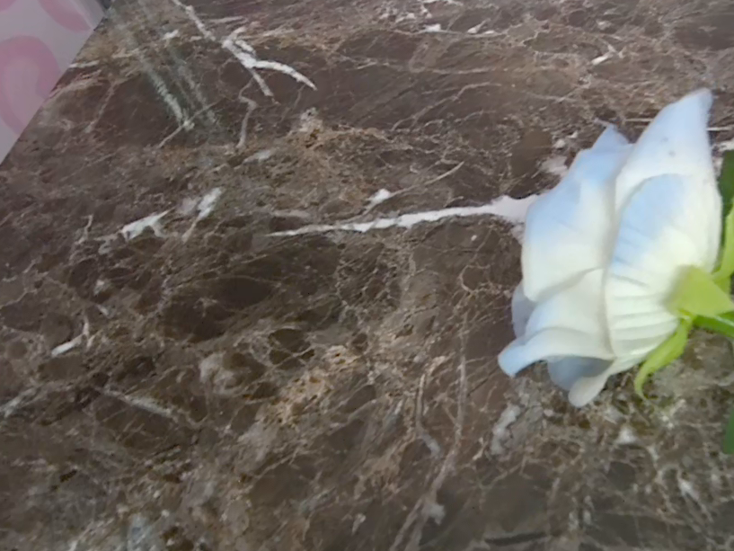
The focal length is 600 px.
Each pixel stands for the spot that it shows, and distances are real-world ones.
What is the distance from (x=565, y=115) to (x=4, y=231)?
9.85 inches

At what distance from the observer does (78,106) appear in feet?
1.180

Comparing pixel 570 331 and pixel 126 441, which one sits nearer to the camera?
pixel 570 331

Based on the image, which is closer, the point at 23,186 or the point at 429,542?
the point at 429,542

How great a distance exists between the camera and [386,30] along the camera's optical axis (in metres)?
0.326

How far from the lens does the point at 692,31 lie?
25.9cm

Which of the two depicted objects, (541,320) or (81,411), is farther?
(81,411)

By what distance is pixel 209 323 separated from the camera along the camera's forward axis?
0.807ft

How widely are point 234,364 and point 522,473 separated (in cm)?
10.9

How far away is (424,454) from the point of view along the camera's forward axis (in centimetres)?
18.8

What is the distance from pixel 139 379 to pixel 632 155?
0.603ft

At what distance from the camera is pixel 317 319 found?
231mm

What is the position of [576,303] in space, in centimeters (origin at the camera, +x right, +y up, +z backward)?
(5.6, -0.7, -15.3)

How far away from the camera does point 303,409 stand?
8.32 inches

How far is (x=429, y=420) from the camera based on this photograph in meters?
0.194

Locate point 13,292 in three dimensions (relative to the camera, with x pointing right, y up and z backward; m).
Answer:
(-0.136, -0.006, -0.288)

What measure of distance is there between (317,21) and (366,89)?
72 mm

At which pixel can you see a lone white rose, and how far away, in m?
[619,248], 0.146 m
